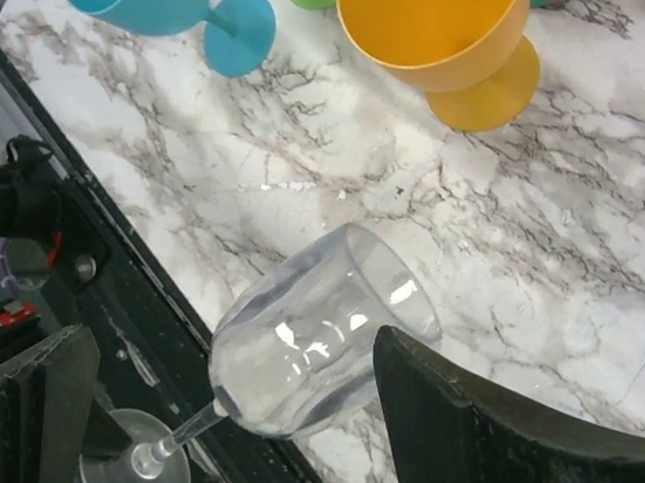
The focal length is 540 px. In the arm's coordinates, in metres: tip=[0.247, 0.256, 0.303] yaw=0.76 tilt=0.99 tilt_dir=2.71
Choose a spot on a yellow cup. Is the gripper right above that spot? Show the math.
Yellow cup: pixel (432, 7)
Where the gripper would land: (323, 322)
Error right in the picture: about 0.019 m
Error up in the picture: about 0.175 m
Picture right, in the arm's axes = (cos(yaw), sin(yaw)) = (cos(0.76), sin(0.76)) = (0.725, 0.689)
Picture up, in the arm's axes = (-sin(yaw), cos(yaw)) = (-0.689, 0.725)
Move = error right * picture right + error up * picture up = 0.019 * (0.725, 0.689) + 0.175 * (-0.689, 0.725) = (-0.107, 0.140) m
Goal = tip + move = (0.247, 0.256) + (-0.107, 0.140) = (0.140, 0.396) m
Distance to move = sqrt((-0.107)^2 + 0.140^2) = 0.176 m
Lined up (within 0.02 m)? 0.176 >= 0.02, so no
